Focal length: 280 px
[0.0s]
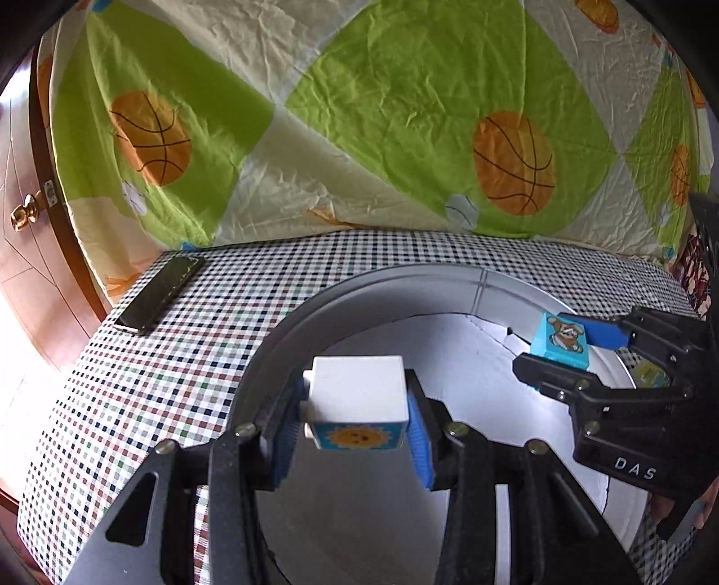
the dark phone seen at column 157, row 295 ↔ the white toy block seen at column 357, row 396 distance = 33 cm
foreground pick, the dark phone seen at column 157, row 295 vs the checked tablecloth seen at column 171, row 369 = The checked tablecloth
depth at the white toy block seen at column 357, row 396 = 10 cm
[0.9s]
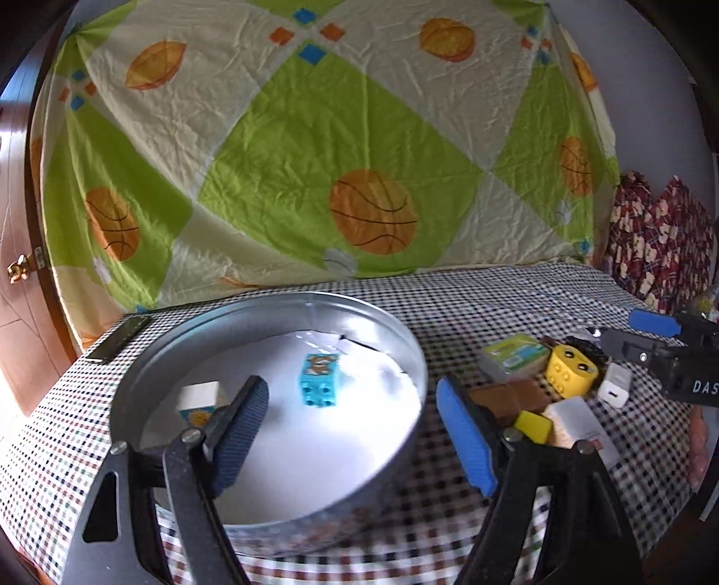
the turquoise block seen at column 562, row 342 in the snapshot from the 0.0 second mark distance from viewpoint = 12 cm
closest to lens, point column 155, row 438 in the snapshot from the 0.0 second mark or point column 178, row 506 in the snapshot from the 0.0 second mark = Point column 178, row 506 in the snapshot from the 0.0 second mark
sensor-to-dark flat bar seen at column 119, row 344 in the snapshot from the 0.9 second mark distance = 34 cm
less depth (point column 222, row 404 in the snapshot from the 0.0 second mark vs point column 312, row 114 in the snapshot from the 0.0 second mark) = Point column 222, row 404 in the snapshot from the 0.0 second mark
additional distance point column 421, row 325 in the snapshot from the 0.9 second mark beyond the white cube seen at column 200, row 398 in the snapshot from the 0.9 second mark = 17 cm
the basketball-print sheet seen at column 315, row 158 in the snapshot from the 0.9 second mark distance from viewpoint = 40 cm
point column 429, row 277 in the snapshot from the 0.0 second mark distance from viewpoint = 22 cm
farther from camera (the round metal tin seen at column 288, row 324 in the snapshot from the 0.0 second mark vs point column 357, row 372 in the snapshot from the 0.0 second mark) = The round metal tin seen at column 288, row 324 in the snapshot from the 0.0 second mark
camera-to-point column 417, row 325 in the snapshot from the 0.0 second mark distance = 24 cm
